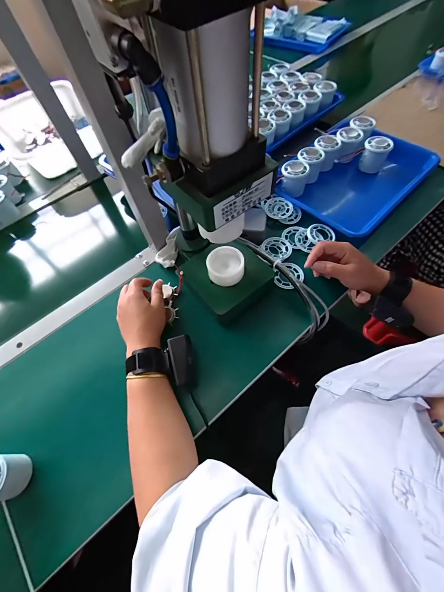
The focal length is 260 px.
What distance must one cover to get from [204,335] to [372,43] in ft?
6.301

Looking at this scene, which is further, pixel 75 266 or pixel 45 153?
pixel 75 266

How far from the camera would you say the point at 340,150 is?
592 mm

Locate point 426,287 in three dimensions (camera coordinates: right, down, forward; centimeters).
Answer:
(33.2, -1.3, 41.8)

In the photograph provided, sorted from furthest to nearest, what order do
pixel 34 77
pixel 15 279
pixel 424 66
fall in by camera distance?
pixel 15 279
pixel 424 66
pixel 34 77

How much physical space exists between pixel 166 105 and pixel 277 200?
1.372 feet

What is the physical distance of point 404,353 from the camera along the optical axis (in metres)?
0.303

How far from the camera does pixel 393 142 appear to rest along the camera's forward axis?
0.584 metres

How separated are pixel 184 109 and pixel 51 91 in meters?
0.502

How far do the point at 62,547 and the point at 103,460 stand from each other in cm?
12.3

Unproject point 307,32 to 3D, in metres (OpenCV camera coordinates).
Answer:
(0.366, -1.132, 1.106)

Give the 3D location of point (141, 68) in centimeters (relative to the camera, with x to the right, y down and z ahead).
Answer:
(-5.0, -14.3, 16.2)

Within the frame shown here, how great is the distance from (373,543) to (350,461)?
0.062 metres

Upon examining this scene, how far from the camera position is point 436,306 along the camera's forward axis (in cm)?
41.4

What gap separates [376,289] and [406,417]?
29.2 centimetres

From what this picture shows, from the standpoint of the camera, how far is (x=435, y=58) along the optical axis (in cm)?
83.7

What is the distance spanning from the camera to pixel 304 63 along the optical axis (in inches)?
42.12

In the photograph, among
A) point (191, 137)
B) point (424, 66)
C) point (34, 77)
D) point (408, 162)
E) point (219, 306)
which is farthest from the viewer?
point (424, 66)

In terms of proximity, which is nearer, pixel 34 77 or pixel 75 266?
pixel 34 77

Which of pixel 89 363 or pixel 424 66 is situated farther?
pixel 424 66

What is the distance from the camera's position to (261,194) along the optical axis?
0.274 meters

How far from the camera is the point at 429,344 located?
287mm

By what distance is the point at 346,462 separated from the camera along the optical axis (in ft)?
0.697
